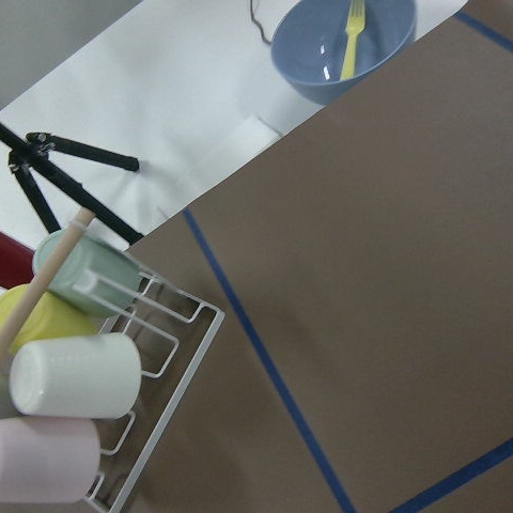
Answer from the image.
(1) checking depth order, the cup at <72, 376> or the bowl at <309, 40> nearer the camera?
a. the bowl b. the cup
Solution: b
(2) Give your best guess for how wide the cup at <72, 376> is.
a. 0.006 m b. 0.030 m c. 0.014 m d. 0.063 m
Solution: d
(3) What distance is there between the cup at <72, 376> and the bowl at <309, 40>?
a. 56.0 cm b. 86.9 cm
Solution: a
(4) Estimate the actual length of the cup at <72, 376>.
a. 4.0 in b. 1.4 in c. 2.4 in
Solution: a
